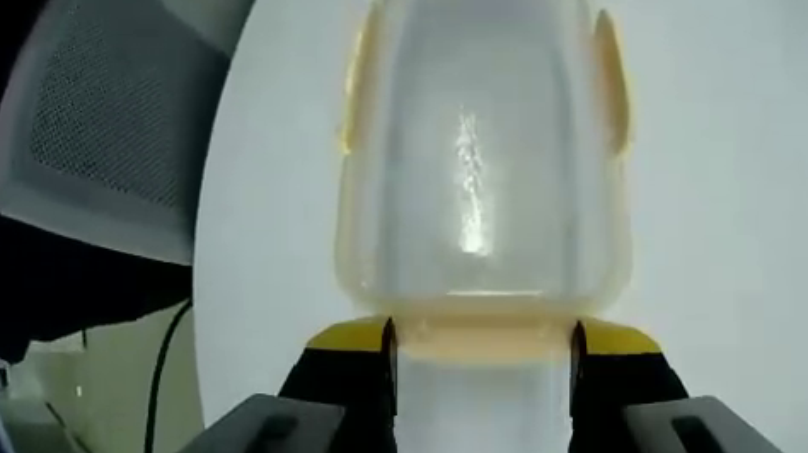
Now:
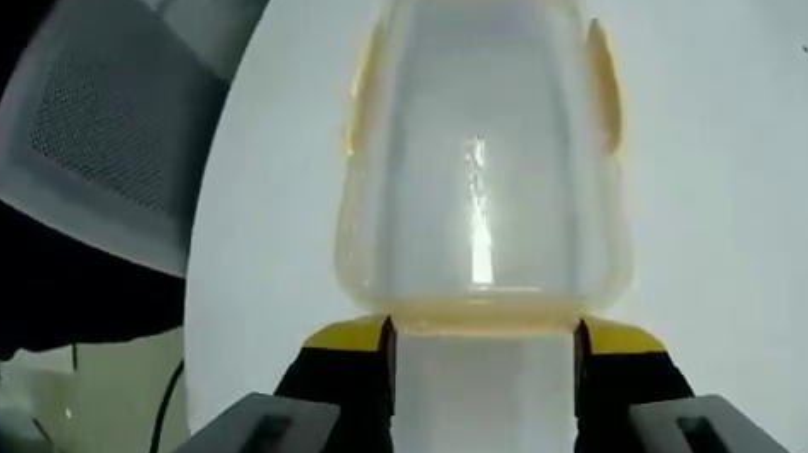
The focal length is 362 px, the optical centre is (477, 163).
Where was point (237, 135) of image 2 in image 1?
[236, 120]
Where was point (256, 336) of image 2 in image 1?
[263, 323]
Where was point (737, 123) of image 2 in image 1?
[743, 115]
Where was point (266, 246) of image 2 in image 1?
[269, 234]
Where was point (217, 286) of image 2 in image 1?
[222, 275]
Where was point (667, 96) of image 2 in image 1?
[674, 84]
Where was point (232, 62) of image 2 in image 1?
[229, 41]
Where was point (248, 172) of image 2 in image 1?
[248, 159]
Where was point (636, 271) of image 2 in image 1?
[633, 265]
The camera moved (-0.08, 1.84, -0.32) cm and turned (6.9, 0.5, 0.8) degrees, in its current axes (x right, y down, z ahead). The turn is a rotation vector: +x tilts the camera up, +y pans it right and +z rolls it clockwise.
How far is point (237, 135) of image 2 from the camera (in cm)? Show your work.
Same point in image 1: (236, 120)
Lens distortion: too large to triangulate
Depth ≈ 22.2 cm
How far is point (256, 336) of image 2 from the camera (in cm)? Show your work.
Same point in image 1: (263, 323)
Lens distortion: too large to triangulate
Depth ≈ 16.5 cm
